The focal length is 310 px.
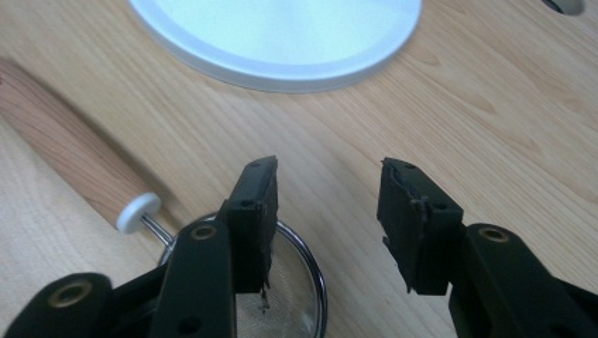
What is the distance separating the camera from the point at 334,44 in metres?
0.19

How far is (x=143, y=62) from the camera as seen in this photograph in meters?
0.17

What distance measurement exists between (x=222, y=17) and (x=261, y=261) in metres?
0.16

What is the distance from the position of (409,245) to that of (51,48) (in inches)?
8.18

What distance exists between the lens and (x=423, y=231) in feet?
0.24

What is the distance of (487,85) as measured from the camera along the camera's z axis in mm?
214

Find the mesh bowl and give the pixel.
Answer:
[294,296]

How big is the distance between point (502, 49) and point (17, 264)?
32.0cm

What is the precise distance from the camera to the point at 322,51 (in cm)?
18.7

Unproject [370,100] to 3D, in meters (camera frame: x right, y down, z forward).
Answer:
(0.045, -0.043, 0.191)

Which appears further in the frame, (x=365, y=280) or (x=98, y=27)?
(x=98, y=27)

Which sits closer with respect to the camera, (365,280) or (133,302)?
(133,302)

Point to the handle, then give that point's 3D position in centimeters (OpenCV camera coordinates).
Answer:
(66, 155), at (-10.4, -0.6, 13.7)

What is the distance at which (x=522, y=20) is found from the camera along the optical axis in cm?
24.7

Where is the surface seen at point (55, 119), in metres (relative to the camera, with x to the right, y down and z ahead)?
(-0.115, -0.024, 0.144)

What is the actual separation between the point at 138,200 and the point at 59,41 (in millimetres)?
117

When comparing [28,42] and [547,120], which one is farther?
[547,120]

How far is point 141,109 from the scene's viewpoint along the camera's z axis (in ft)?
0.54

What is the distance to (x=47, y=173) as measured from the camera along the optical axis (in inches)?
5.66
